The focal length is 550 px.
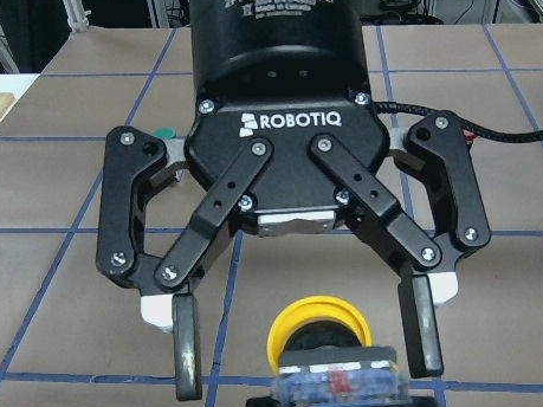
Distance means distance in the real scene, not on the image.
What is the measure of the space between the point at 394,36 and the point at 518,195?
0.587 meters

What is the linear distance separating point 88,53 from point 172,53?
0.619 feet

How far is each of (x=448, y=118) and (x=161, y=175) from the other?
0.119m

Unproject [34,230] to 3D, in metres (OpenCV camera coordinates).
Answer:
(-0.338, 0.039, 0.802)

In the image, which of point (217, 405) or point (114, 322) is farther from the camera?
point (114, 322)

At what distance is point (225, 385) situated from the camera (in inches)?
22.97

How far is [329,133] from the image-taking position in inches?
8.65

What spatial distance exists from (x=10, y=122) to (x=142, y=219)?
3.082 feet

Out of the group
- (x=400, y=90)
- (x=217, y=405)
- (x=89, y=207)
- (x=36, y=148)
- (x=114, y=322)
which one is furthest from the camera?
(x=400, y=90)

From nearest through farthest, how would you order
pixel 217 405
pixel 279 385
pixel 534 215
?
pixel 279 385, pixel 217 405, pixel 534 215

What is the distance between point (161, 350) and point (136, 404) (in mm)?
68

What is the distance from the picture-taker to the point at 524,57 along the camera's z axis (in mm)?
1133

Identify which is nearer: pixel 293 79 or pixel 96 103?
pixel 293 79

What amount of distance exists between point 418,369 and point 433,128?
0.096 m

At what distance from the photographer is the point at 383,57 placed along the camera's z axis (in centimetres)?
116.6

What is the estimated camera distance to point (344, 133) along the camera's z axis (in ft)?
0.722

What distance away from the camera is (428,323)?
0.197 metres

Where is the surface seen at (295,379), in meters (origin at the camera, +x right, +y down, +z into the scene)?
(0.006, 0.048, 0.146)

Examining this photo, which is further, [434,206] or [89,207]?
[89,207]

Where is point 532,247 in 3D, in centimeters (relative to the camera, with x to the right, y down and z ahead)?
(34.7, 5.9, 71.2)

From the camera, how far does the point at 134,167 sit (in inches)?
8.39

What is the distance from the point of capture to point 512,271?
68.1 centimetres

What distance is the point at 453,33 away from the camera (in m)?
1.242
